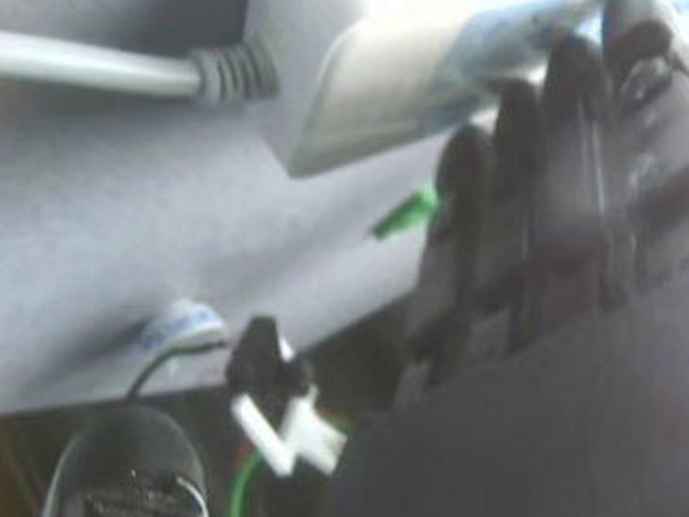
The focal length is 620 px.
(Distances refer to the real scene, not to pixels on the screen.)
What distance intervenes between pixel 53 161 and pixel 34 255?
0.056m

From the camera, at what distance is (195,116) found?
0.585 ft

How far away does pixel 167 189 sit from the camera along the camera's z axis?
0.698ft

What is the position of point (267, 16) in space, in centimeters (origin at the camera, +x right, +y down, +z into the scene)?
(-1.5, -5.0, 13.4)

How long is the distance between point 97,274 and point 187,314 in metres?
0.082

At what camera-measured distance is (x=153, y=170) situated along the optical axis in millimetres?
197

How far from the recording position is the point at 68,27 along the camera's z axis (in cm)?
12.8

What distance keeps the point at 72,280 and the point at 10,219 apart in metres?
0.063

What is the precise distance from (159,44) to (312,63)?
0.123ft

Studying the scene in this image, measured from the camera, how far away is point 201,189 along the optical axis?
22.4cm

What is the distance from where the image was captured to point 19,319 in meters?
0.258

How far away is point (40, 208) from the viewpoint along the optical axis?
18.9 cm

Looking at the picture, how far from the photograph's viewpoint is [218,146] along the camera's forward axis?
0.201 metres

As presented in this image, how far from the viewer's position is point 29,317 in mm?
261

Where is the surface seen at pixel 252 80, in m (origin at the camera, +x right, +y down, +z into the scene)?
(-0.019, -0.038, 0.140)

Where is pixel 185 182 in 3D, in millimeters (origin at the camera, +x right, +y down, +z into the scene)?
(-50, -25, 214)
